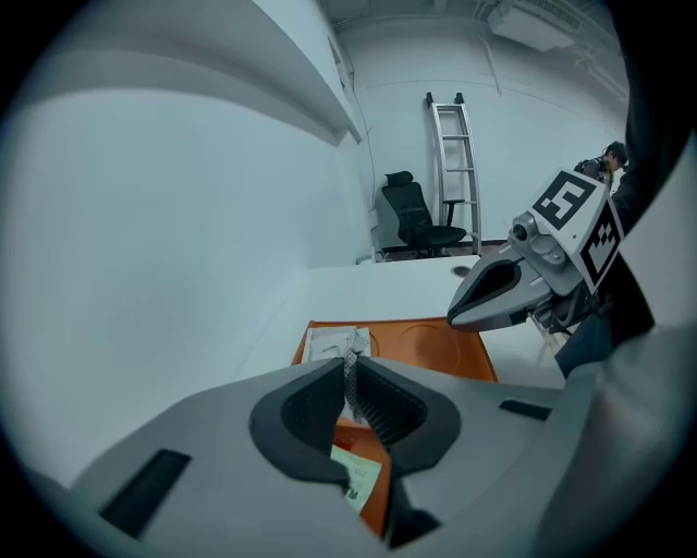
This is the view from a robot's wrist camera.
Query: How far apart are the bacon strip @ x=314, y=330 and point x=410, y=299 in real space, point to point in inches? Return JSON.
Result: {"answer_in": null}
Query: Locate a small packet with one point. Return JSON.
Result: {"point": [351, 372]}
